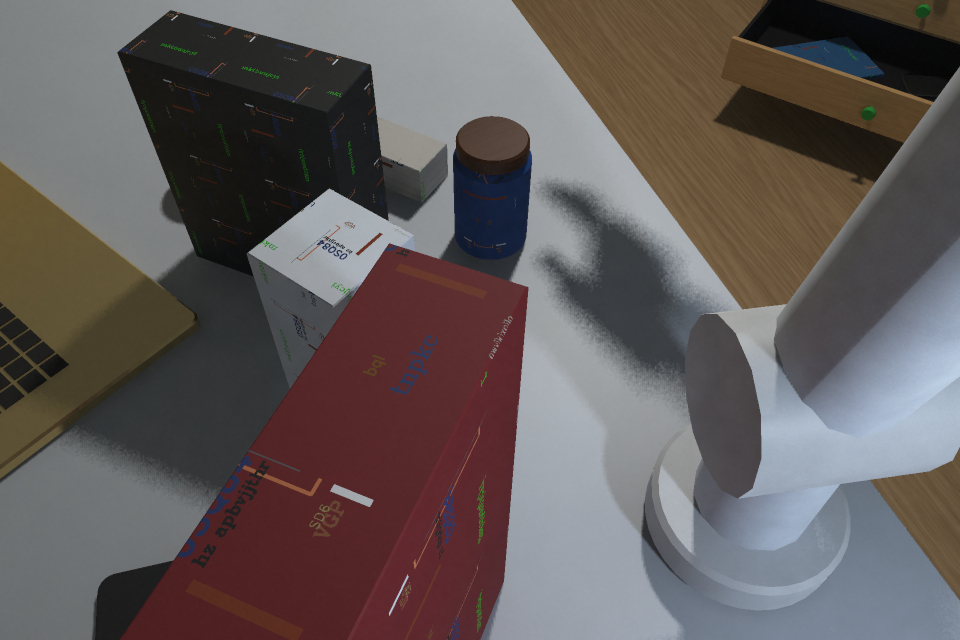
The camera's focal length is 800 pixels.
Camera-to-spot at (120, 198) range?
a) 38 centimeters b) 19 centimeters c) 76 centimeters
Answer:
c
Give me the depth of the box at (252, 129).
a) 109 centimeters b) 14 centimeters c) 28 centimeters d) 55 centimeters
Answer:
d
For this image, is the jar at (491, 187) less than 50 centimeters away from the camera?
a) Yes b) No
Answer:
b
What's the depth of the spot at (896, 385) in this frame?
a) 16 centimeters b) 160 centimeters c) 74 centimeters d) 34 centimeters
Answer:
d
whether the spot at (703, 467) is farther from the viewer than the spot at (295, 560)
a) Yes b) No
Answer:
a
